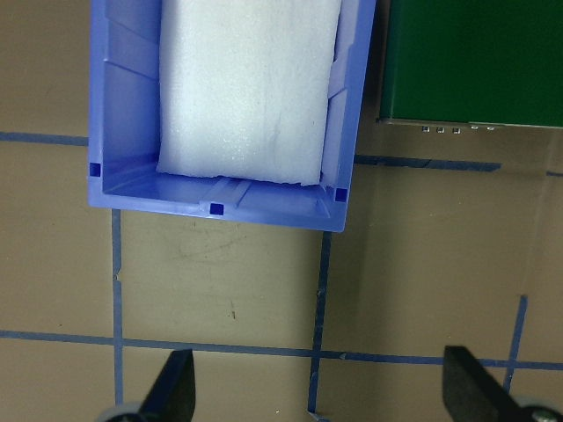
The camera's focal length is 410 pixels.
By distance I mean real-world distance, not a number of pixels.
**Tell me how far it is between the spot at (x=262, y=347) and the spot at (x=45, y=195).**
The distance is about 304 mm.

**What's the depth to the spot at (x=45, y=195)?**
Depth: 454 mm.

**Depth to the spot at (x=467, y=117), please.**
I'd say 367 mm.

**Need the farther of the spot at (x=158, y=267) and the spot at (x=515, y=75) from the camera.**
The spot at (x=158, y=267), I'd say.

